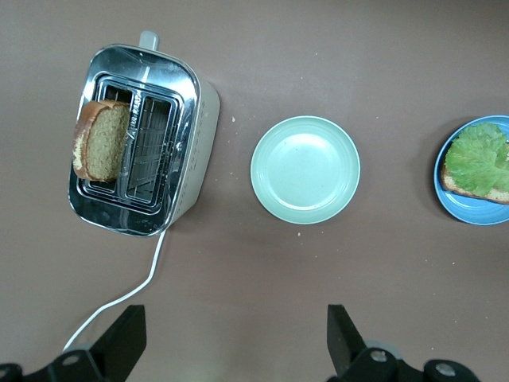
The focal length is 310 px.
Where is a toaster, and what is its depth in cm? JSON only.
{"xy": [173, 105], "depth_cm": 39.4}
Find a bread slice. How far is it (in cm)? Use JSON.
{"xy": [103, 121], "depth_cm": 37.7}
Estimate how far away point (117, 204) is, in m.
0.422
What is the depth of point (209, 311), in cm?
64.7
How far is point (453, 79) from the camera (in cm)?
54.5
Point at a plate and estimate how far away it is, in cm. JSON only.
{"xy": [305, 163], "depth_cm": 57.7}
